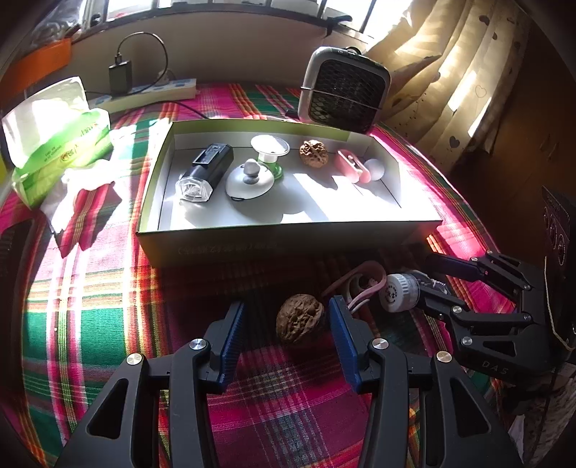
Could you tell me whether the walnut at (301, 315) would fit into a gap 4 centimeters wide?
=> yes
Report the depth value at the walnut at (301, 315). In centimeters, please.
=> 10.8 centimeters
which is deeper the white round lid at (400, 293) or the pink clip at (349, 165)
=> the pink clip
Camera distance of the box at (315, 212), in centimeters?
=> 18.4 centimeters
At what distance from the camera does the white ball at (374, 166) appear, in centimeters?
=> 22.4 centimeters
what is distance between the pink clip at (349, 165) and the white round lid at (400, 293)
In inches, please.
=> 5.8 inches
